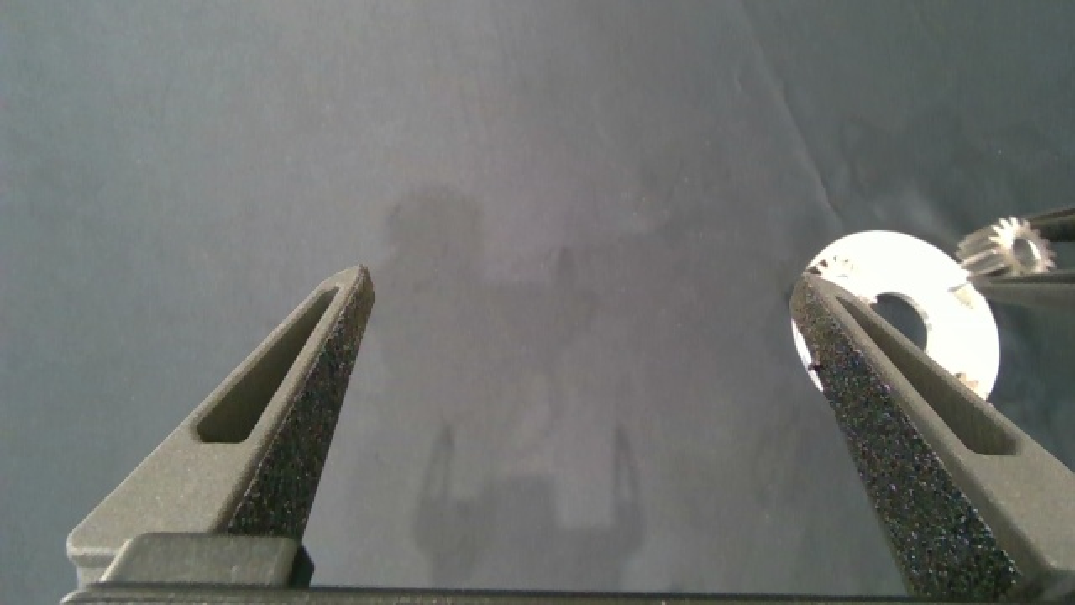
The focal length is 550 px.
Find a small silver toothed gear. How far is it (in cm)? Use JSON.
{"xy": [1005, 249], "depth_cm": 32.9}
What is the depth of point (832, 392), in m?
0.11
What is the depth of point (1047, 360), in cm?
36.7
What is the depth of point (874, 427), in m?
0.09
